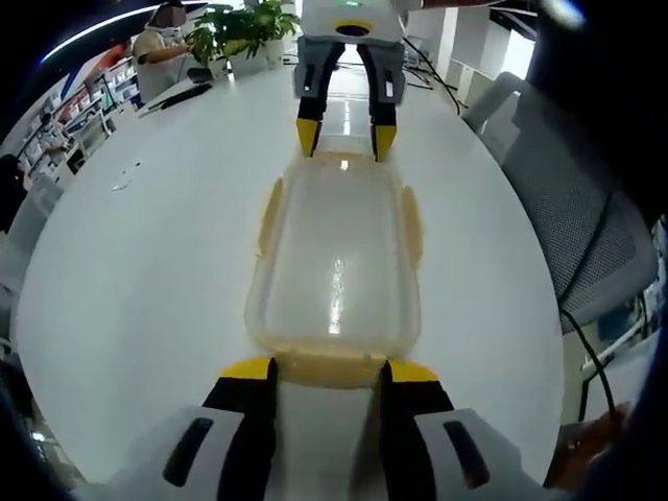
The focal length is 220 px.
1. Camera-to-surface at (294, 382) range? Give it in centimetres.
11.1
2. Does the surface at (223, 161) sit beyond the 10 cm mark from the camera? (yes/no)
yes
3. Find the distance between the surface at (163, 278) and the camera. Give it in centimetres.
14.7
